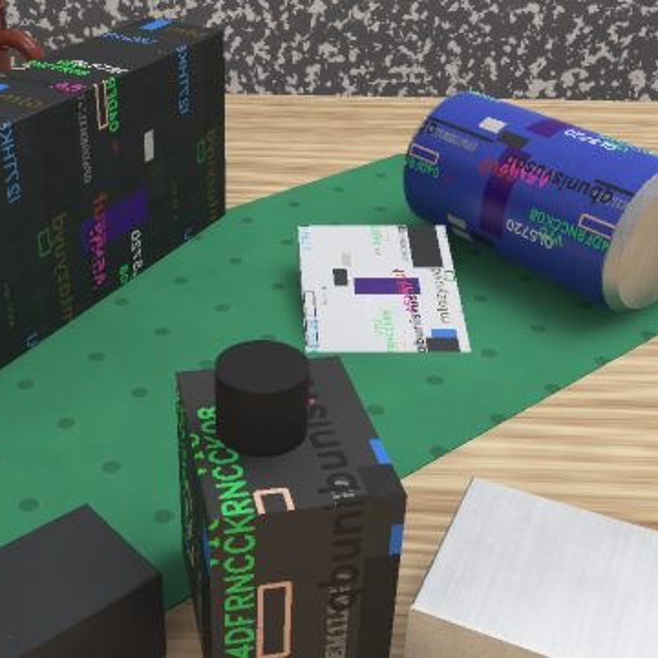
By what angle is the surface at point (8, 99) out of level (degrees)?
approx. 0 deg
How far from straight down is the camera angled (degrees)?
approx. 59 deg
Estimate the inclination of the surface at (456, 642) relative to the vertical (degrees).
approx. 0 deg
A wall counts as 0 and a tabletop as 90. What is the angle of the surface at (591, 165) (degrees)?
approx. 61 deg
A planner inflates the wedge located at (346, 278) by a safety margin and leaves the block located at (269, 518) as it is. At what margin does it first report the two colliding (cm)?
approx. 10.4 centimeters
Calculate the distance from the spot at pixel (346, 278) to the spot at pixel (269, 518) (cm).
approx. 21.8 centimeters
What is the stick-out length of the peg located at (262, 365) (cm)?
approx. 1.9 centimeters
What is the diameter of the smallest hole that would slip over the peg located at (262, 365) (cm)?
approx. 2.3 centimeters
